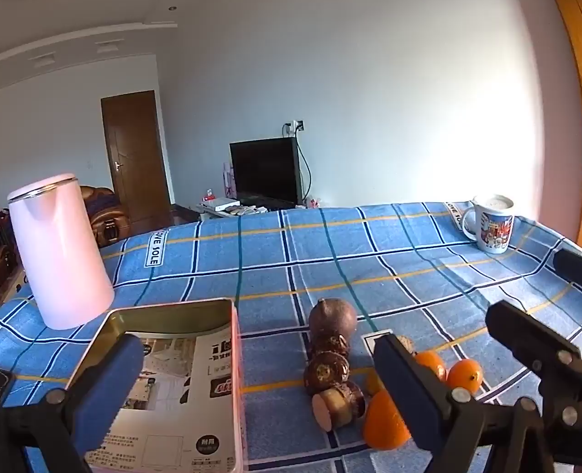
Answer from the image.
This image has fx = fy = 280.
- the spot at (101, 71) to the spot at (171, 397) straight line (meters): 4.767
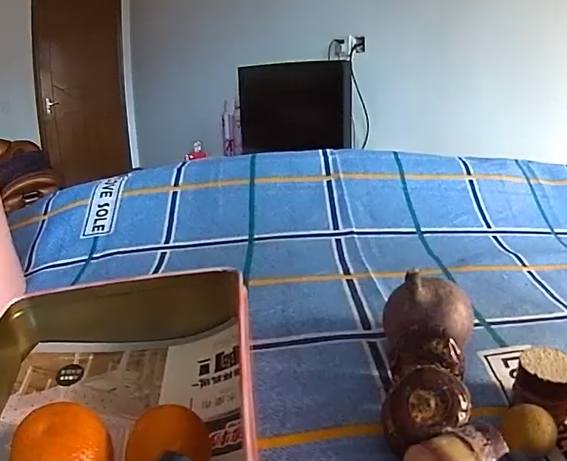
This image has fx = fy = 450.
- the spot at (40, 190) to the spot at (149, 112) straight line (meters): 1.347
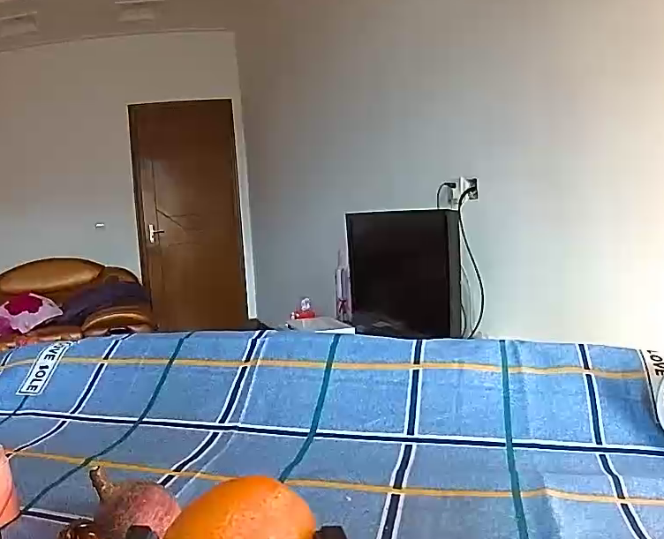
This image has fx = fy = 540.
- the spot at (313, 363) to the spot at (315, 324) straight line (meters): 2.008
